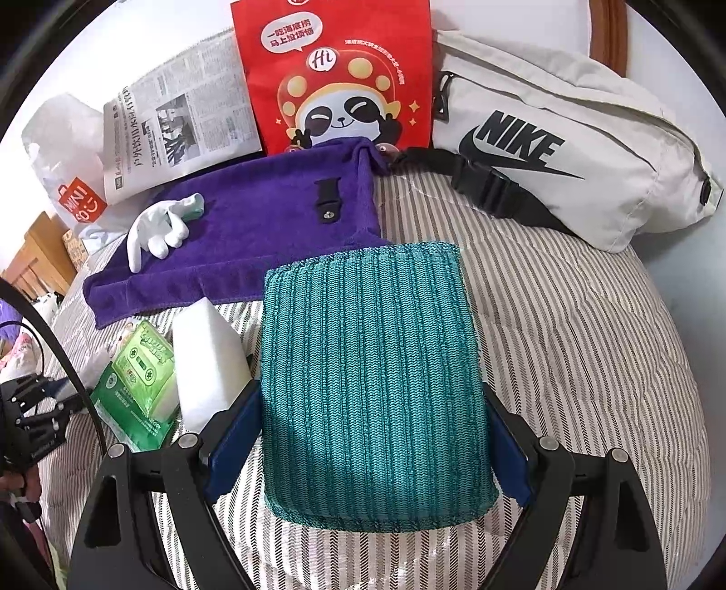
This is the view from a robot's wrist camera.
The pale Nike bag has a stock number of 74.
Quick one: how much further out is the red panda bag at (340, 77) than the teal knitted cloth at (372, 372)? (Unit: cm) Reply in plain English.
14.6 centimeters, approximately.
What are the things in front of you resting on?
They are on a padded, striped fabric surface that looks like a bed.
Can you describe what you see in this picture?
A gripper holds a teal ribbed pad above a striped padded surface, with a purple cloth, a newspaper, a red cartoon bag, a pale Nike bag and other small items around it.
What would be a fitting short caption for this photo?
Gripper holding a teal ribbed pad
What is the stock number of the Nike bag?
74
